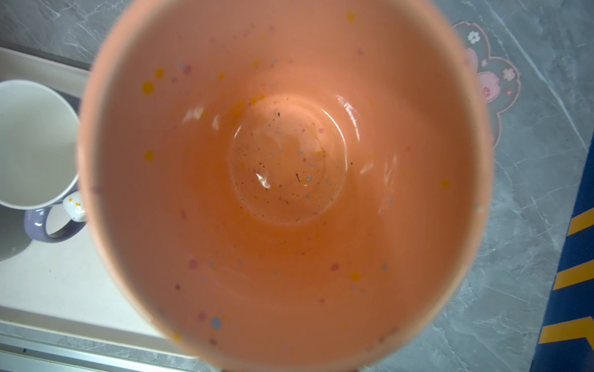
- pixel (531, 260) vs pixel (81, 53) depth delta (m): 0.043
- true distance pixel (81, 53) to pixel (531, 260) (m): 0.604
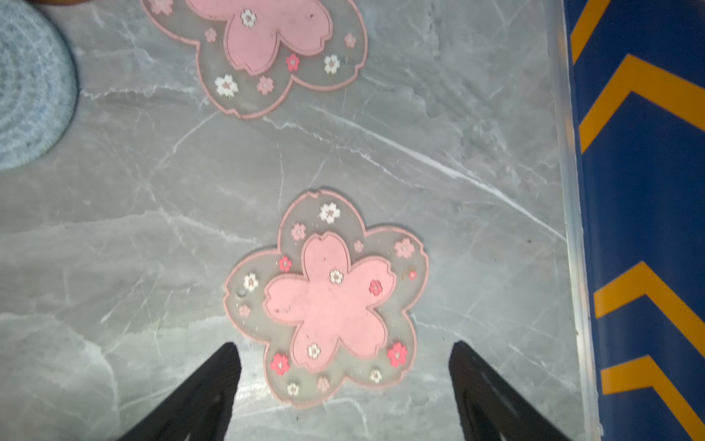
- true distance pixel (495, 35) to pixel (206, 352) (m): 0.313
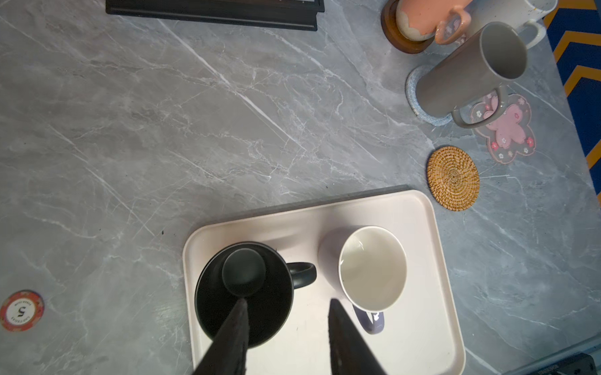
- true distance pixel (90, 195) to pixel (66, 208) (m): 0.029
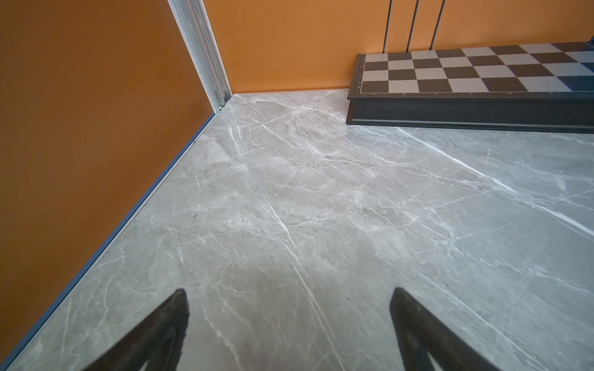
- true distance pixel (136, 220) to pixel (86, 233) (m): 0.087
